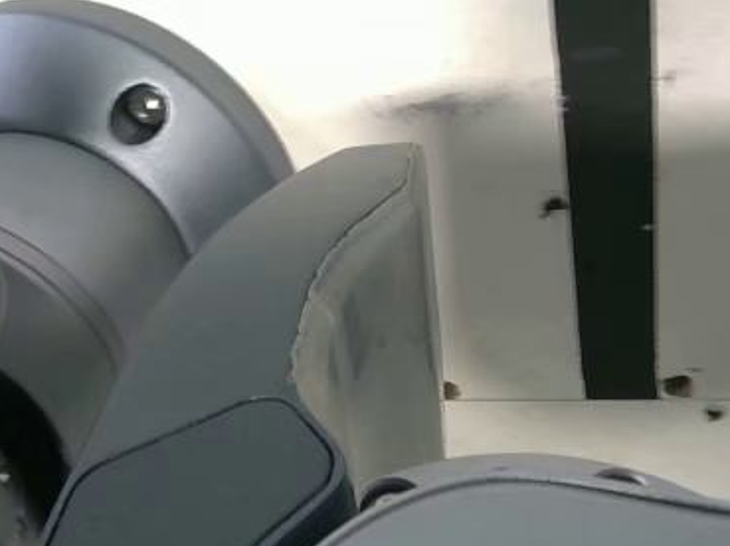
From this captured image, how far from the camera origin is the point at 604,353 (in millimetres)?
204

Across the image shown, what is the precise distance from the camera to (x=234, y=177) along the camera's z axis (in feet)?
0.58

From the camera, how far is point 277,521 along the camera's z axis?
0.07 m

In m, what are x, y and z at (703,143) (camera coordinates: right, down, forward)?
(0.074, -0.028, 0.162)

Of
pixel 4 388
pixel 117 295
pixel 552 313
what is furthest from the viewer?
pixel 552 313

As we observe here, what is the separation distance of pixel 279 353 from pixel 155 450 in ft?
0.05

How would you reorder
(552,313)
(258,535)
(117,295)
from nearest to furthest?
(258,535)
(117,295)
(552,313)

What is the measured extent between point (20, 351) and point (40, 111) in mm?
59

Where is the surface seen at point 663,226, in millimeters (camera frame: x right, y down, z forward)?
(70, -11, 177)

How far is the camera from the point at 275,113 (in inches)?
7.09

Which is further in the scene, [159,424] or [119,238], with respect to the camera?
[119,238]

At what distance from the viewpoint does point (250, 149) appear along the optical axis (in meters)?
0.18

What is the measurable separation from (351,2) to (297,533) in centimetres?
12.2

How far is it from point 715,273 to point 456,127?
0.240 feet

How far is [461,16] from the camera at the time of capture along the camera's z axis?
157mm

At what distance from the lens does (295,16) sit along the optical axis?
0.540 feet

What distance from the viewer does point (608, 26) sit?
152 mm

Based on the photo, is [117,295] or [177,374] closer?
[177,374]

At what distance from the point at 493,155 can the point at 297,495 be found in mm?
122

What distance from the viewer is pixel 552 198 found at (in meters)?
0.18

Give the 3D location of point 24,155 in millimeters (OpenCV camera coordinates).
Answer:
(-71, -25, 164)

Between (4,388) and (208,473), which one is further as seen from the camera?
(4,388)

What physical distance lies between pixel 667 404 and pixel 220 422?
6.62 inches
